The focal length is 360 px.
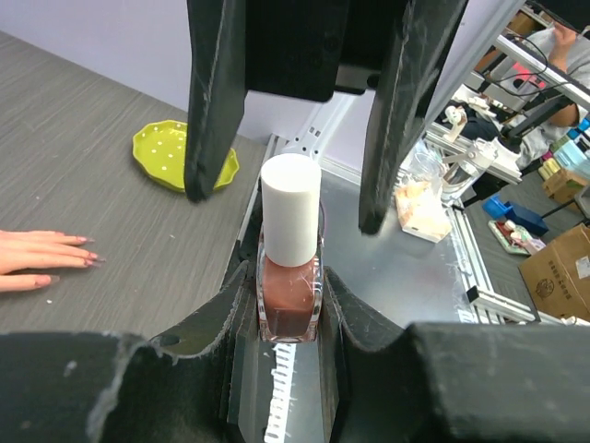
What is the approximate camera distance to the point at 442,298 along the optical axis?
734 mm

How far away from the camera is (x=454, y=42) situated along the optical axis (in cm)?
70.6

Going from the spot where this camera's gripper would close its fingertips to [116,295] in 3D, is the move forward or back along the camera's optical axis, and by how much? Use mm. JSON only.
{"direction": "forward", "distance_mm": 315}

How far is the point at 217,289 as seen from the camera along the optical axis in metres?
0.534

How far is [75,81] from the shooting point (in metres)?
0.718

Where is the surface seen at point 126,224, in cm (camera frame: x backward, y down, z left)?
(-54.3, 0.2, 25.5)

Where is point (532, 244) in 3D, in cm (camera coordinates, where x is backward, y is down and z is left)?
(-297.8, 17.2, -196.5)

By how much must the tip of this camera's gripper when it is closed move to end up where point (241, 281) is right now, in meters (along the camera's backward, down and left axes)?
(0.029, 0.001, 0.015)

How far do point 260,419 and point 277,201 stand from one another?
427 millimetres

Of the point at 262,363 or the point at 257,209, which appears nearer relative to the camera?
the point at 262,363

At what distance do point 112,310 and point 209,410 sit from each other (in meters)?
0.455

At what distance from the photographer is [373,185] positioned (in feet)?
0.337

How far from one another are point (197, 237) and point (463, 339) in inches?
22.73

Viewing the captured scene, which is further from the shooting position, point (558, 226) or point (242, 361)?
point (558, 226)

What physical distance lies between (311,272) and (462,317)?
2.344ft

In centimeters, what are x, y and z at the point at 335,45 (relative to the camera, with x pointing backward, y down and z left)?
(-14.4, -7.1, -1.6)

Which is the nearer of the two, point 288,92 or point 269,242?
point 269,242

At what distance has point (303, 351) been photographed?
52.4 centimetres

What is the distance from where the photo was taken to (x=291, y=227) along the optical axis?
0.091m

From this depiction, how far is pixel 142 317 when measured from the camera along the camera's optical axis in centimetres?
46.0

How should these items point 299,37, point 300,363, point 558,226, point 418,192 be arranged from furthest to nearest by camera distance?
point 558,226 → point 418,192 → point 300,363 → point 299,37

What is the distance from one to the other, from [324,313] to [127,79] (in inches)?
34.09

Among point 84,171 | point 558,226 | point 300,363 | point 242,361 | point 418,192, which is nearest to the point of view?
point 242,361

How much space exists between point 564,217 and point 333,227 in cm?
404.8

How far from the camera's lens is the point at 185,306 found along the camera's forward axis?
0.494m

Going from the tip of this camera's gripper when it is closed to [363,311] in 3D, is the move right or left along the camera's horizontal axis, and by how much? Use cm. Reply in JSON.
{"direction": "right", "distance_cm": 2.1}

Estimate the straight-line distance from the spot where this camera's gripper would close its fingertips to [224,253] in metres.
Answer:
0.449
